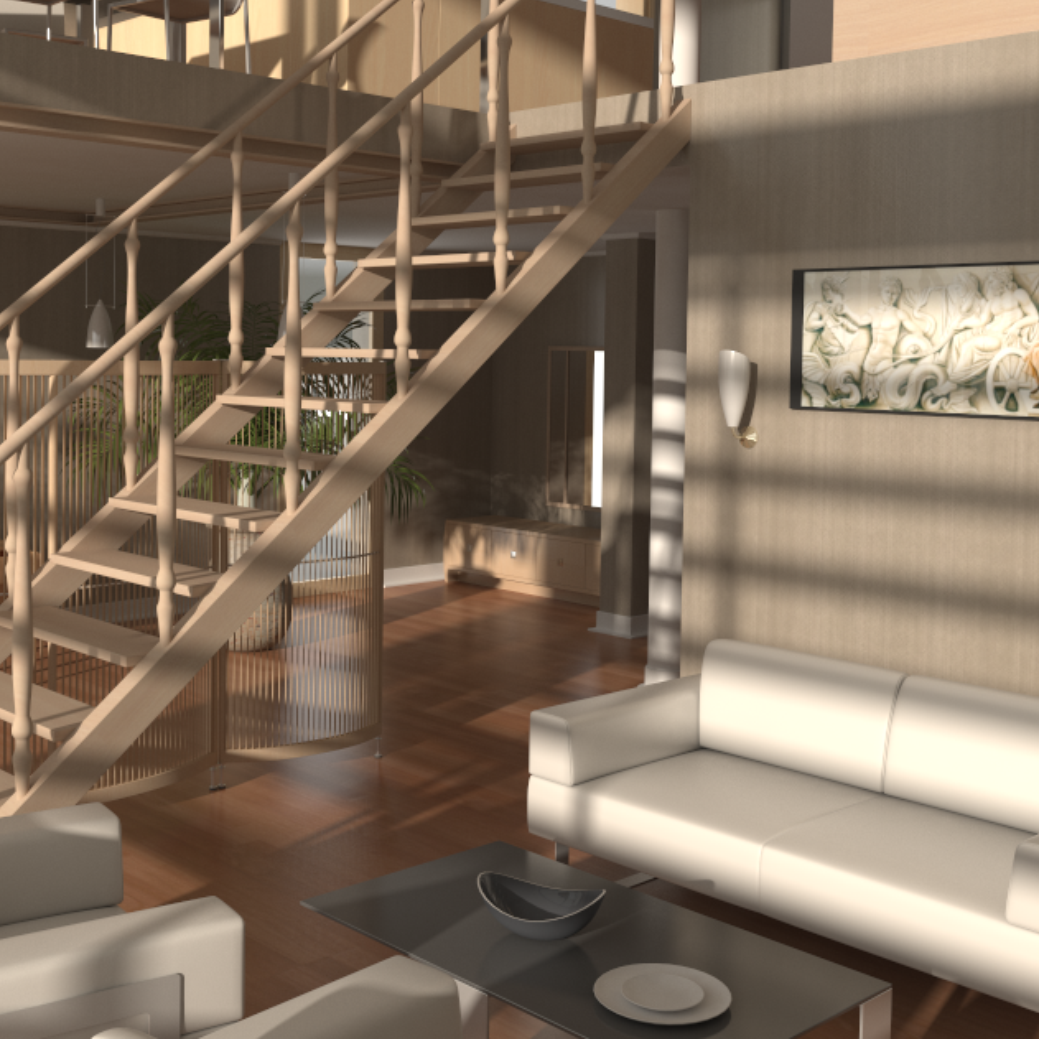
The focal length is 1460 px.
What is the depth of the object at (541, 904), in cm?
349.2
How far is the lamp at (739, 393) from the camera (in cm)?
522.9
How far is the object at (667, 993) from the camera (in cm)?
314.7
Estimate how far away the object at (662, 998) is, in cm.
314.7
